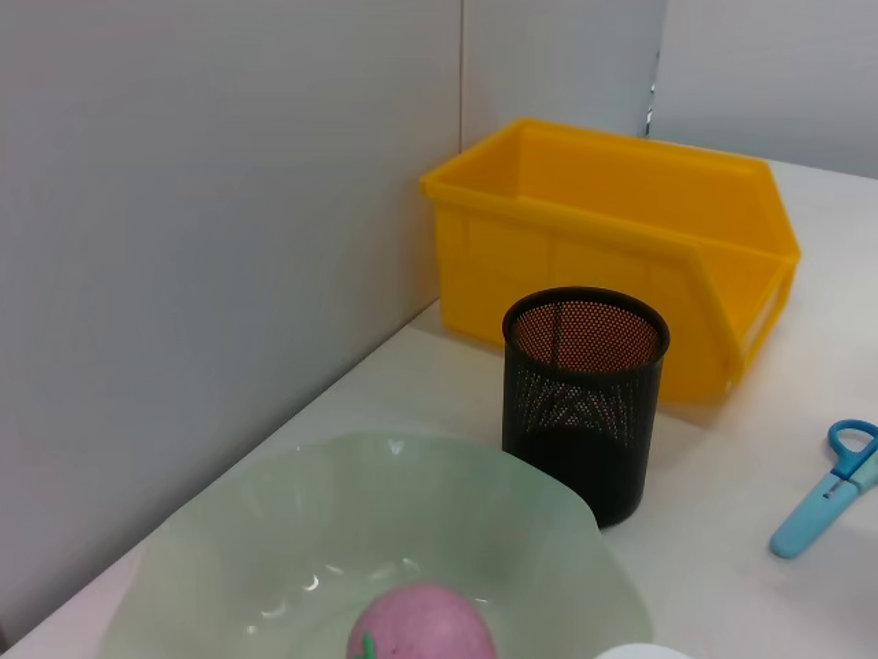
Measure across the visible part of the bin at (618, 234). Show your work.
Actual span: about 24.4 cm
Edges: (433, 231), (788, 295)
Span in pixels = sqrt((788 - 433)^2 + (295 - 231)^2) = 361 px
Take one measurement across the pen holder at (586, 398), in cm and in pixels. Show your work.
Actual span: about 7.6 cm
Edges: (504, 390), (654, 417)
Span in pixels = sqrt((654 - 504)^2 + (417 - 390)^2) = 152 px
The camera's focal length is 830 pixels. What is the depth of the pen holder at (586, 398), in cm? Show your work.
Depth = focal length * actual span / span in pixels = 830 * 7.6 / 152 = 41.5 cm
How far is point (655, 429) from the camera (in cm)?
51.5
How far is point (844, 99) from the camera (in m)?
0.85
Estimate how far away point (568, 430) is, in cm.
41.0
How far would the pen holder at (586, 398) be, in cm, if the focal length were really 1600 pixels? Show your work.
Depth = focal length * actual span / span in pixels = 1600 * 7.6 / 152 = 80.0 cm
